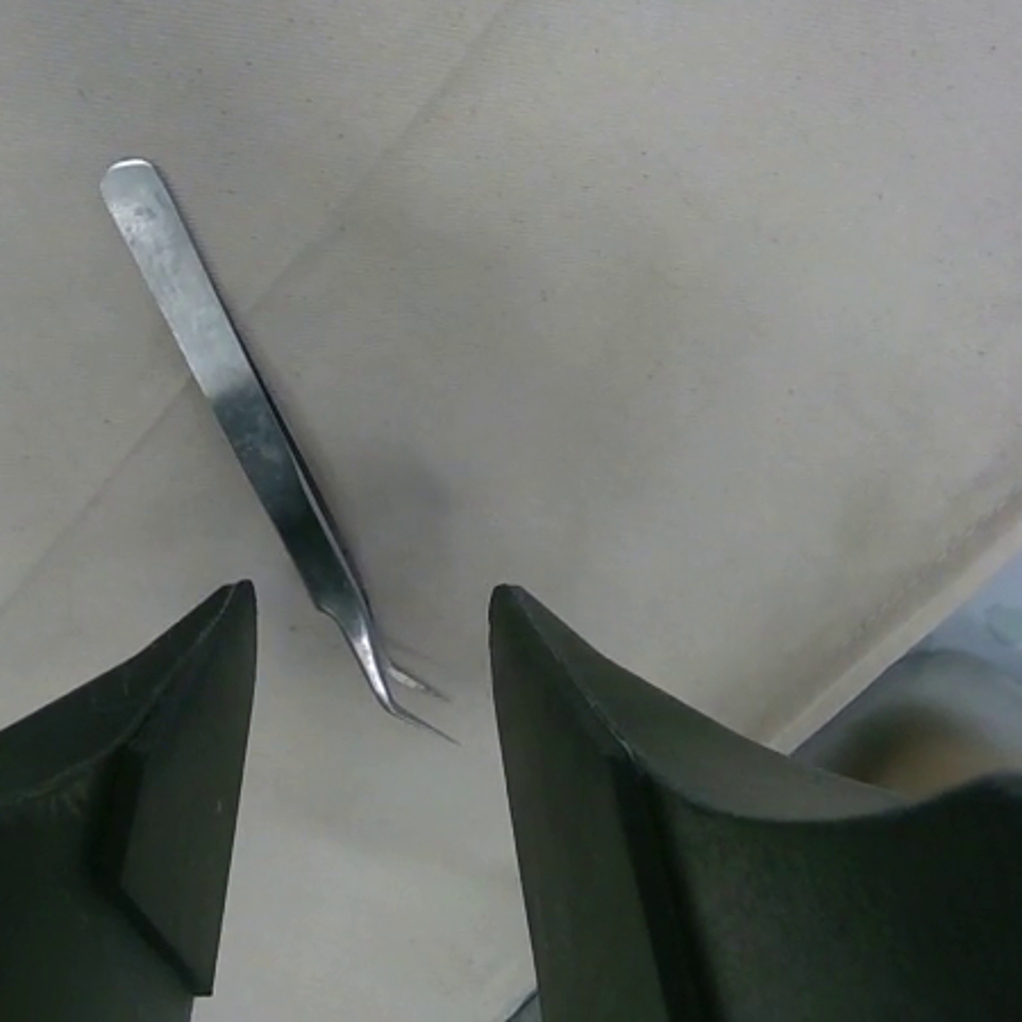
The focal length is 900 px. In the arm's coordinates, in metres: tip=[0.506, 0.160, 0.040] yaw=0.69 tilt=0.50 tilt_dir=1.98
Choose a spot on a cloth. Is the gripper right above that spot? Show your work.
Cloth: at (650, 271)
Going straight down, the gripper lands at: (355, 544)
Gap right in the picture ≈ 0.051 m
Gap up in the picture ≈ 0.050 m
Picture right, in the arm's axes = (cos(yaw), sin(yaw)) = (cos(0.69), sin(0.69)) = (0.771, 0.637)
Picture up, in the arm's axes = (-sin(yaw), cos(yaw)) = (-0.637, 0.771)
Move = gap right * picture right + gap up * picture up = 0.051 * (0.771, 0.637) + 0.050 * (-0.637, 0.771) = (0.007, 0.071) m
Target = tip + move = (0.506, 0.160) + (0.007, 0.071) = (0.513, 0.231) m
Distance to move = sqrt(0.007^2 + 0.071^2) = 0.071 m
Lined up (within 0.02 m)? 0.071 >= 0.02, so no
